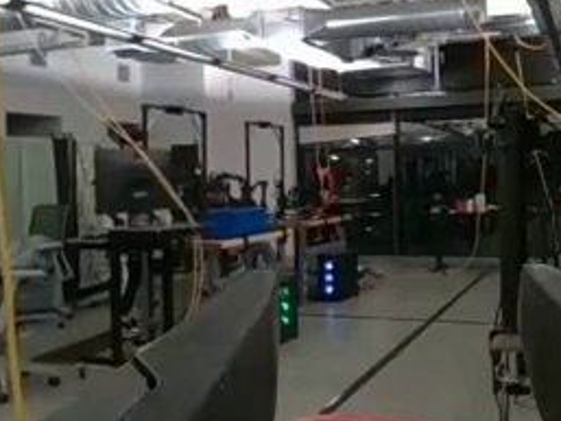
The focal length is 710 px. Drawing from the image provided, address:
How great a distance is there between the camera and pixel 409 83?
19.628 feet

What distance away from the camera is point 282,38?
5.831 m

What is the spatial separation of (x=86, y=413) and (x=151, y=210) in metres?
4.527

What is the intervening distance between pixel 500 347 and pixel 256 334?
1274 millimetres

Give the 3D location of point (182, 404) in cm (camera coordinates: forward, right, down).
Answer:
(6.6, -0.9, 1.8)

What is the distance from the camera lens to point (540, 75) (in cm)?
568.9

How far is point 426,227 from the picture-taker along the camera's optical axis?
6.004 meters

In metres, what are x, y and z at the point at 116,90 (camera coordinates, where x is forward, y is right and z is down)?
(5.989, -1.367, -1.014)

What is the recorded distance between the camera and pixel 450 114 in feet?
19.448

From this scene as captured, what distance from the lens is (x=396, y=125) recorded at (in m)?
6.002

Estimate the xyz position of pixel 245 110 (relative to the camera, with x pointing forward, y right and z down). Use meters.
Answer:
(6.057, -0.292, -0.864)

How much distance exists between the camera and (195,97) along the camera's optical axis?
19.809 feet

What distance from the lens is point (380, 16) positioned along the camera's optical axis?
5.490 metres

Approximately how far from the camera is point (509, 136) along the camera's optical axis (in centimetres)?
124.5
